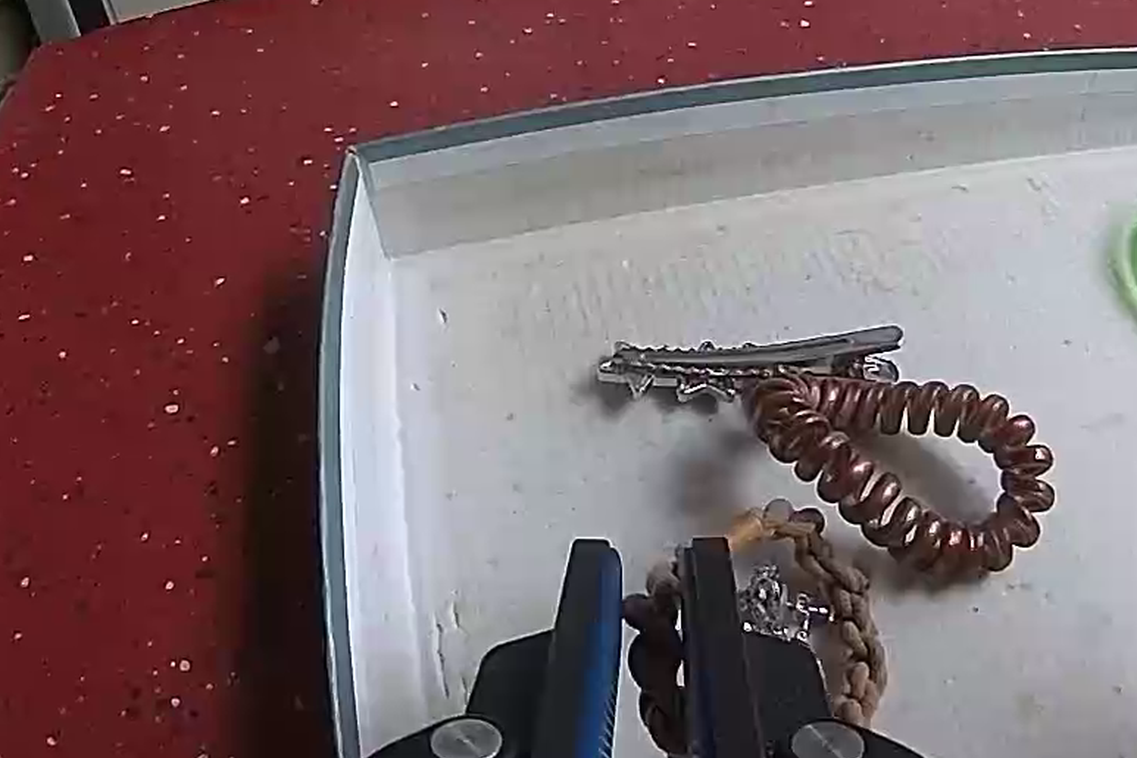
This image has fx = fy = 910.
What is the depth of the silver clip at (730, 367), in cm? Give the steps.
Real span ≈ 6.1 cm
Edges: (599, 376), (887, 357)
Apparent span = √((887 − 599)² + (376 − 357)²) = 289 px
Depth = focal length × real span / apparent span = 910 × 6.1 / 289 = 19.2 cm
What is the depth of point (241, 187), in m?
0.252
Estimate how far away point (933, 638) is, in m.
0.155
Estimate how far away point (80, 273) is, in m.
0.231
